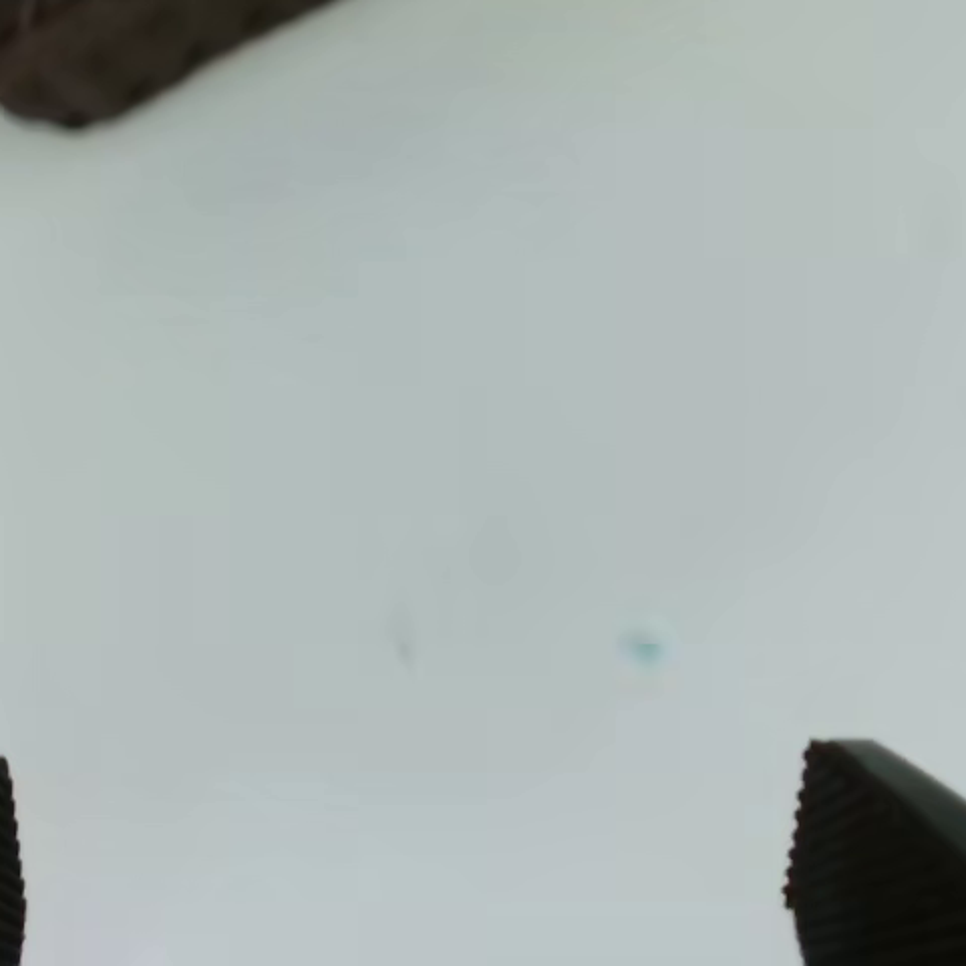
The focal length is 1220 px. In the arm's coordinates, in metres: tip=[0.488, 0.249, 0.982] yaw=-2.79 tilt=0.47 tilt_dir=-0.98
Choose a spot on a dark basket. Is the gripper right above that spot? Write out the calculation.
Dark basket: at (19, 59)
Spot straight below the gripper: (475, 627)
Gap right in the picture ≈ -0.111 m
Gap up in the picture ≈ 0.149 m
Picture right, in the arm's axes = (cos(yaw), sin(yaw)) = (cos(-2.79), sin(-2.79)) = (-0.939, -0.344)
Picture up, in the arm's axes = (-sin(yaw), cos(yaw)) = (0.344, -0.939)
Move = gap right × picture right + gap up × picture up = -0.111 × (-0.939, -0.344) + 0.149 × (0.344, -0.939) = (0.155, -0.102) m
Target = tip + move = (0.488, 0.249) + (0.155, -0.102) = (0.643, 0.147) m
Length of the move = √(0.155² + (-0.102)²) = 0.186 m
Lined up (within 0.02 m)? 0.186 ≥ 0.02, so no
